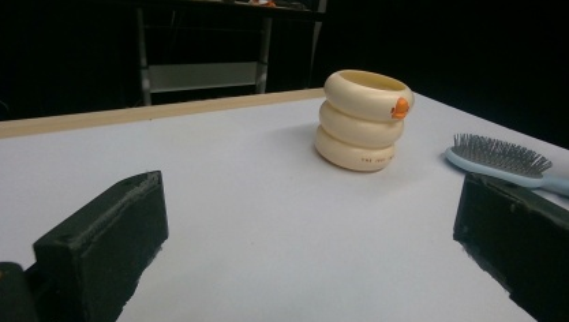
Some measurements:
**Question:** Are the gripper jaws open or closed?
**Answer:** Open

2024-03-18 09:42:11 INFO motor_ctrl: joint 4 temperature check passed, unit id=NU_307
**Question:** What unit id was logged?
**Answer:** NU_307

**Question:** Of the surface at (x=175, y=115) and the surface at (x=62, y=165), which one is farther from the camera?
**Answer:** The surface at (x=175, y=115).

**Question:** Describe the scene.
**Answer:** A white table with a light wooden edge holds a cream, ring-shaped cup with an orange duck-like detail and a pale blue hairbrush. Two dark gripper jaws show at the left and right, and the background is mostly black with a dark piece of furniture behind the table.

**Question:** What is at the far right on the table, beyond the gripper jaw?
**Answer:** A pale blue hairbrush

